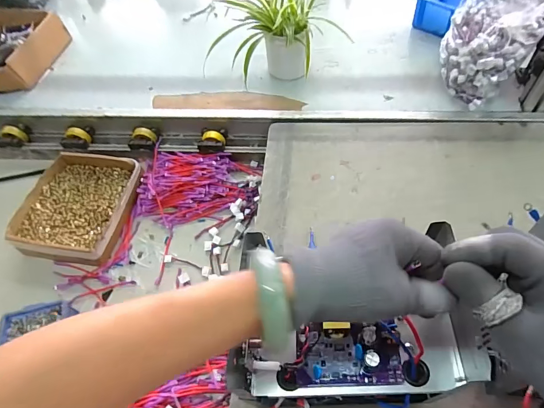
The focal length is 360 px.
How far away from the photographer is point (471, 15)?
2.138 ft

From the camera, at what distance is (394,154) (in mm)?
634

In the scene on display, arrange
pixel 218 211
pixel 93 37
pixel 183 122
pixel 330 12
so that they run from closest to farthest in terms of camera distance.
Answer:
1. pixel 218 211
2. pixel 183 122
3. pixel 330 12
4. pixel 93 37

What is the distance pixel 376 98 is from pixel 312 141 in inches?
6.79

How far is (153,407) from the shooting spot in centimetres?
50.7

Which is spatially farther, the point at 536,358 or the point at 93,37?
the point at 93,37

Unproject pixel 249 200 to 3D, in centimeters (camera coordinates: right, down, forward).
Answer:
(-4.1, -0.5, 70.2)

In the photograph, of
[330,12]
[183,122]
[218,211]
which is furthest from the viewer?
[330,12]

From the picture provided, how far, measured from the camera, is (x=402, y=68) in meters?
0.773

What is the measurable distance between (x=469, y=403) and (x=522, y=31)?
0.598m

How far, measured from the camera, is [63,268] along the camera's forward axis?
0.684 metres

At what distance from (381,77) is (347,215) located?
1.168 feet

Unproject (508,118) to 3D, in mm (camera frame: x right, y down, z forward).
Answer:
(449, -161, 652)

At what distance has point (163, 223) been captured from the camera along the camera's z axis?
0.704 meters

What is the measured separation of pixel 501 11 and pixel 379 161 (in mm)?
341

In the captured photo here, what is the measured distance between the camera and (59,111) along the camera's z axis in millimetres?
812

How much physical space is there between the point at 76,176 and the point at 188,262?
1.027ft

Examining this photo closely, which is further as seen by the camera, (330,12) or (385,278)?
(330,12)

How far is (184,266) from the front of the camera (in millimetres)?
653

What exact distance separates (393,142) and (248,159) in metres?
0.292

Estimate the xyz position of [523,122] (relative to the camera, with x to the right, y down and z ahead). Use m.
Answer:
(0.471, -0.152, 0.640)

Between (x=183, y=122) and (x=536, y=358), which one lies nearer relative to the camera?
(x=536, y=358)

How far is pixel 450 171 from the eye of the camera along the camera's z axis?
60.9 centimetres
